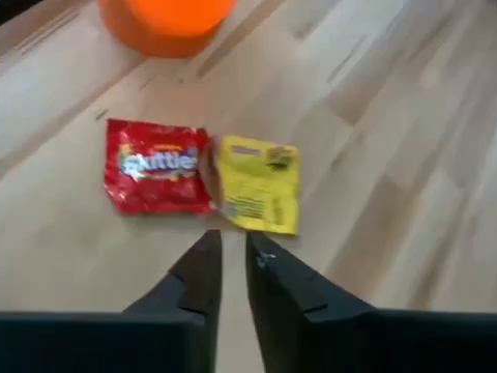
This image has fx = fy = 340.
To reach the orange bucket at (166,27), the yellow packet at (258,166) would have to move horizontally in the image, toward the left.
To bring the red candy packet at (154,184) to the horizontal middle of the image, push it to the right.
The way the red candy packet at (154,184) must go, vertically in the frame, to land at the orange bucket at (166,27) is up.
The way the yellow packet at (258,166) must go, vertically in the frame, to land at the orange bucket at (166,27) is up.
